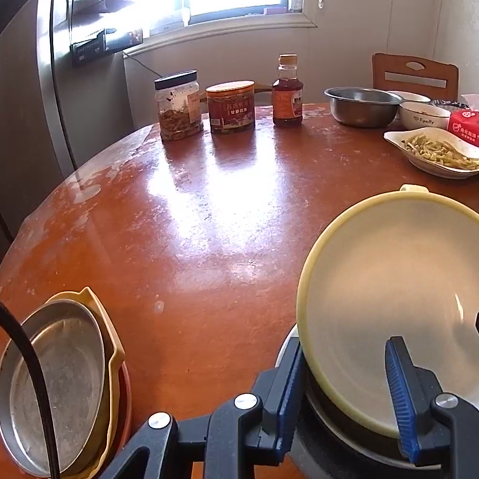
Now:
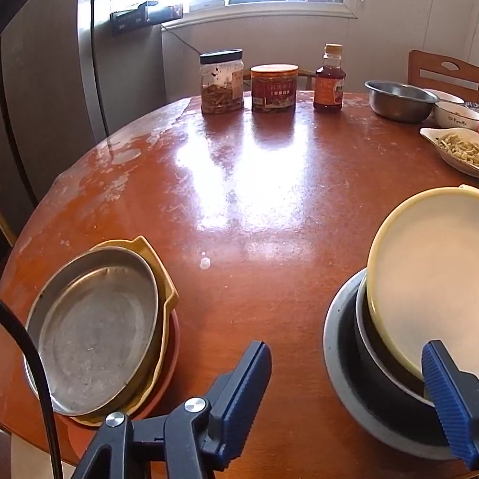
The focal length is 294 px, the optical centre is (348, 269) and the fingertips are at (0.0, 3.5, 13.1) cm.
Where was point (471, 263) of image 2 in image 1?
[431, 274]
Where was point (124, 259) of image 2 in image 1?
[76, 311]
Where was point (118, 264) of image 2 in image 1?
[72, 317]
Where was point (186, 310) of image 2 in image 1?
[141, 361]
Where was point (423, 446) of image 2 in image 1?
out of view
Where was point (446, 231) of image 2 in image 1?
[397, 240]
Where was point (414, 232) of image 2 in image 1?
[359, 245]
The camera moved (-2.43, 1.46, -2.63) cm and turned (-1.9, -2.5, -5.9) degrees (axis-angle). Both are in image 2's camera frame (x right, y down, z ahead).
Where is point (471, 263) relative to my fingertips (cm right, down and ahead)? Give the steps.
Match in image 1: (431, 274)
Lens distortion: small
Without the rotation = (431, 274) rotated by (1.9, 2.5, 5.9) degrees = (444, 274)
Shift in x = 444 - 471 = -27 px
Pixels from centre = 444 - 348 = 96 px
Depth = (focal length · move right - pixels from centre · move ahead) / shift = (294 · (-2.43) - 96 · (-2.63)) / (-27) = (-714.42 - (-252.48)) / (-27) = -461.94 / (-27) = 17.1 cm
Right of the camera ≈ 7.6 cm
Down from the camera ≈ -0.3 cm
From the fingertips = (right, down, depth) - fingertips = (7.6, -0.3, 17.1) - (0.0, 3.5, 13.1) = (7.6, -3.8, 4.0) cm
Is that point where the fingertips would close? no
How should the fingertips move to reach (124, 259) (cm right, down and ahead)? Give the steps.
Match in image 1: (76, 311)
Lens distortion: too large to triangulate
Estimated depth ≈ 18.4 cm
Right of the camera ≈ -17.9 cm
Down from the camera ≈ -0.8 cm
From the fingertips = (right, down, depth) - fingertips = (-17.9, -0.8, 18.4) - (0.0, 3.5, 13.1) = (-17.9, -4.3, 5.3) cm
Is that point where the fingertips would close? no
